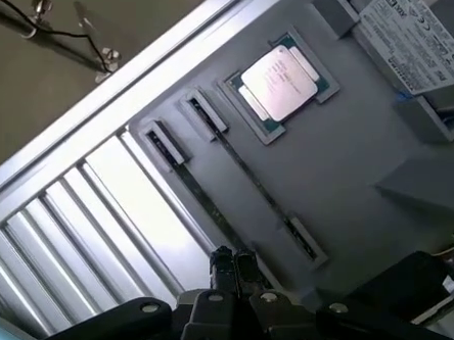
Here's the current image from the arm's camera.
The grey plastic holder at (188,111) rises 2.8 cm from the work surface.
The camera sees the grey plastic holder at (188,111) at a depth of 27.0 cm.
